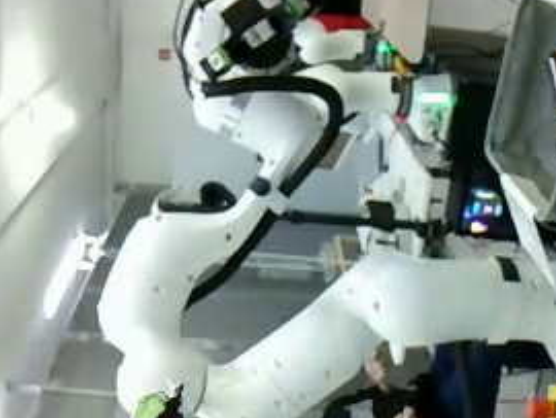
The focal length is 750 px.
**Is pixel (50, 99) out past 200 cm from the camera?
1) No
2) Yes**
2

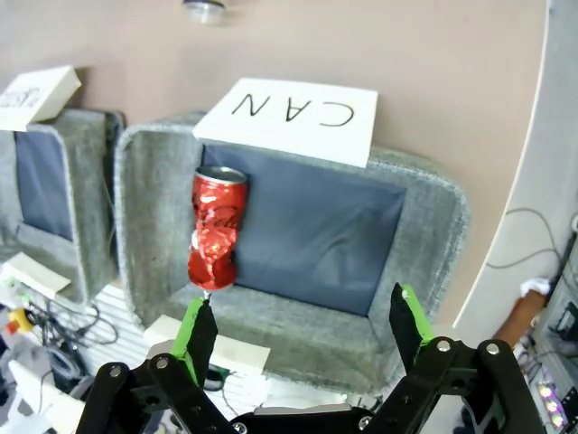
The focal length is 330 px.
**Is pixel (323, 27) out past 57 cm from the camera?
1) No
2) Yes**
1

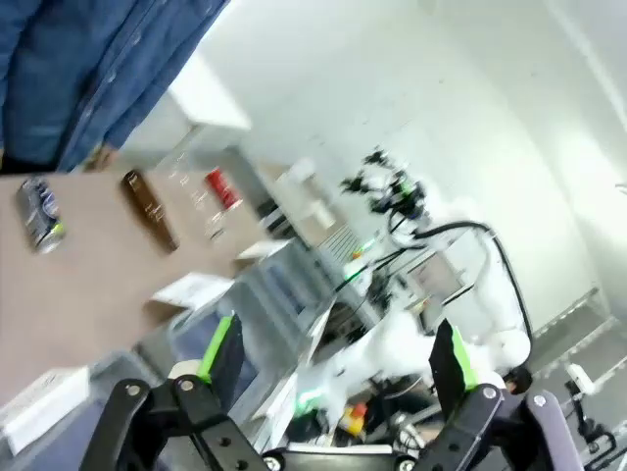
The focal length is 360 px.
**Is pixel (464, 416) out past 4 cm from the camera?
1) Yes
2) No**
1

